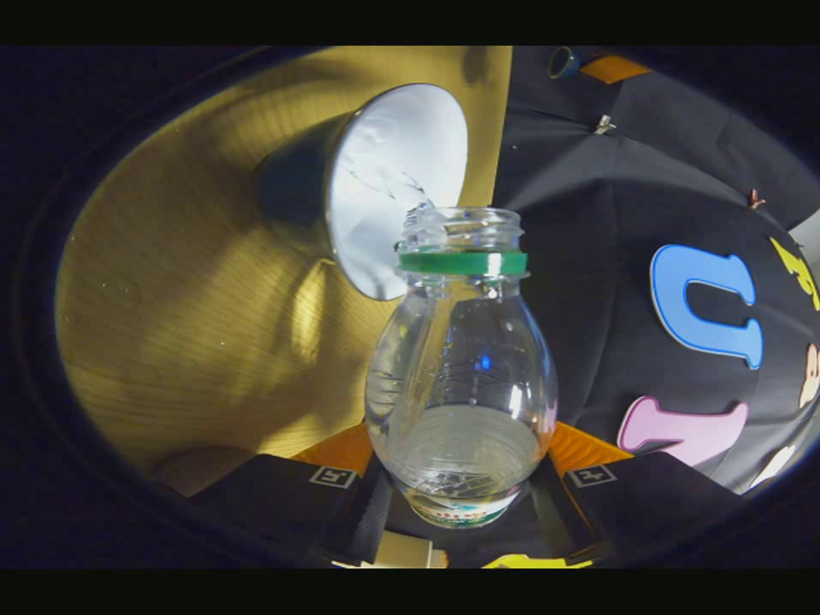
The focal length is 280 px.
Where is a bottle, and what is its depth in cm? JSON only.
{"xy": [460, 395], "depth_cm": 7.9}
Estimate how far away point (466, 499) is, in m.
0.086
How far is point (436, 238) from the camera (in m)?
0.075
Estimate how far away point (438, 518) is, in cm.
10.1
